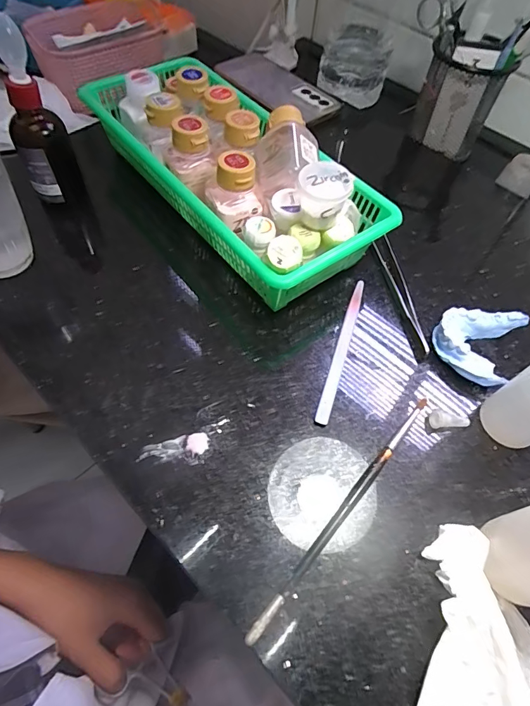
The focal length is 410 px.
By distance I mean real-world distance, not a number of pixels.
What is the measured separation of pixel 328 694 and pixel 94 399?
219 mm

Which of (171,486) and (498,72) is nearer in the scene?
(171,486)

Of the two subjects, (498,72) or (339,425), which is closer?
(339,425)

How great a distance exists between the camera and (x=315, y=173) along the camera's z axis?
0.286m

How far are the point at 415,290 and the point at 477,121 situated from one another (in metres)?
0.247

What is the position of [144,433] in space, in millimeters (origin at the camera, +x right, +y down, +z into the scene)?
(-80, 53, 269)

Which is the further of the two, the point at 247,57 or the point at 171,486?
the point at 247,57

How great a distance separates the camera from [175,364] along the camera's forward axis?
0.297 metres

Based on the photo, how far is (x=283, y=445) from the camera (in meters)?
0.272

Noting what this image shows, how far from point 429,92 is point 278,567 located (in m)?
0.501

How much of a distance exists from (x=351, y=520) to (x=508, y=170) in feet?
1.345

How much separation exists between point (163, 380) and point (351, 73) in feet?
1.549

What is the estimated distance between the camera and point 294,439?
275 millimetres

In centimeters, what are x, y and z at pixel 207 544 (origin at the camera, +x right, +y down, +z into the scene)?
(-3.4, 11.2, 23.5)

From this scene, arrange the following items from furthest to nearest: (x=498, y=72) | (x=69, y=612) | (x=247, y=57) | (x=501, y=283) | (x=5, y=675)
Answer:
1. (x=247, y=57)
2. (x=498, y=72)
3. (x=501, y=283)
4. (x=69, y=612)
5. (x=5, y=675)

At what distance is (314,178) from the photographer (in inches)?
11.27

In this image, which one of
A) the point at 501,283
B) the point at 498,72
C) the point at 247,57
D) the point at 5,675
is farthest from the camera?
the point at 247,57

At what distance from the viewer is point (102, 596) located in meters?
0.338

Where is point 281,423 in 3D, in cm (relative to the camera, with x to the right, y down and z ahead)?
(1.1, 4.9, 28.0)

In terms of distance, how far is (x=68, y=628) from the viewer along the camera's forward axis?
0.313m

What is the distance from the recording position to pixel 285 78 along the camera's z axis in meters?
0.545

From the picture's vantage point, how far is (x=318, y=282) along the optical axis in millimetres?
339

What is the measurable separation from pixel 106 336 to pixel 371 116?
479mm
